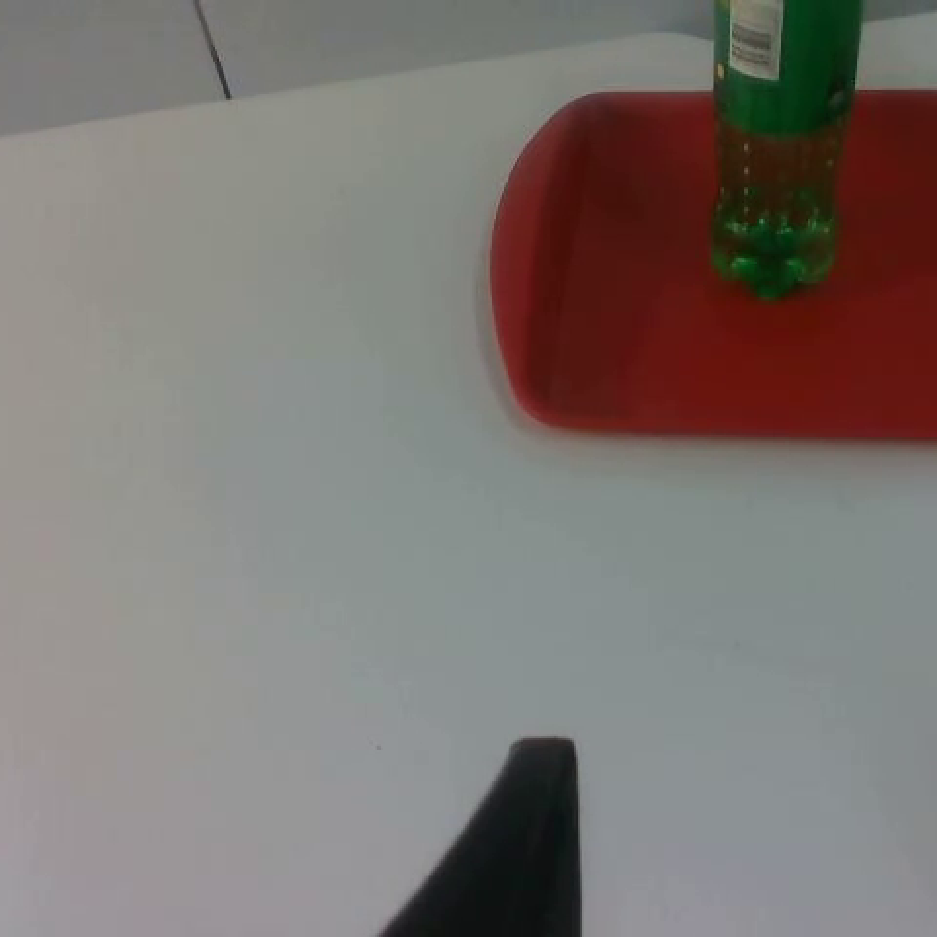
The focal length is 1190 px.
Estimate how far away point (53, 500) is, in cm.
51.9
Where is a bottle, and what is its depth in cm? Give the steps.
Pixel: (785, 53)
Edge pixels: (718, 148), (840, 149)
Apparent size = √((840 - 718)² + (149 - 148)²) = 122 px
Actual size ≈ 5.3 cm
Distance from the camera = focal length · actual size / apparent size = 1190 · 5.3 / 122 = 51.7 cm
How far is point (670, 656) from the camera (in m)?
0.46
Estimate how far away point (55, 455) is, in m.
0.54
